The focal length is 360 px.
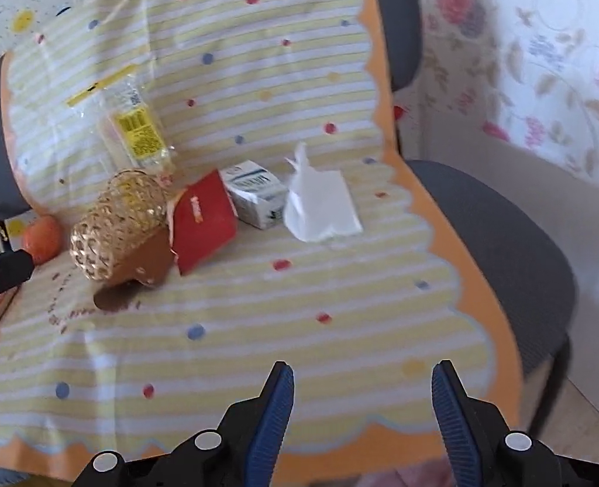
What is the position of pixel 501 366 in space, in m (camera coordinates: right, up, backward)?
(0.129, -0.079, -0.197)

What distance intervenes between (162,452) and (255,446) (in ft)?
0.596

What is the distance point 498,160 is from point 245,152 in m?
0.490

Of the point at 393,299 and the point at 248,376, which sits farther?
the point at 393,299

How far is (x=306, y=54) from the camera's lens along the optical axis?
1.389 ft

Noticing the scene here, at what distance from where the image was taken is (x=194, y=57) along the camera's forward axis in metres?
0.408

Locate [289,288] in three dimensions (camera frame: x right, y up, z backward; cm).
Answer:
(-0.9, -3.7, -29.4)

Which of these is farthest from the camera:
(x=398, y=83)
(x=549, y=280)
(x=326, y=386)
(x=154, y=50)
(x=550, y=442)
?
(x=550, y=442)

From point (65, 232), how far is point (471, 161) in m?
0.802

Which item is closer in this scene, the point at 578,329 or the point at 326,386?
the point at 326,386

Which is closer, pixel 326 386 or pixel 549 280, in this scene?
pixel 326 386

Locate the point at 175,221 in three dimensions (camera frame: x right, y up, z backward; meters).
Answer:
(-0.142, 0.027, -0.394)

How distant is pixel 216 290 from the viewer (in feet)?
1.007

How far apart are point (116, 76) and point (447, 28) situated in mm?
629

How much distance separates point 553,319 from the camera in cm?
21.3

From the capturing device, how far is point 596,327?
18.61 inches

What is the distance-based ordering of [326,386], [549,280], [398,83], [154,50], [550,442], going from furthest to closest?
[550,442]
[398,83]
[154,50]
[549,280]
[326,386]

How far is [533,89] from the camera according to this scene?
478mm

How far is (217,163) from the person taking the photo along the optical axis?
0.474m

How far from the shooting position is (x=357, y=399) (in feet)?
0.666

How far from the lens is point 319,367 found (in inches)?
8.84

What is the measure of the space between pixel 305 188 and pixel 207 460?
1.073 feet

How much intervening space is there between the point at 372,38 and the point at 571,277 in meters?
0.371
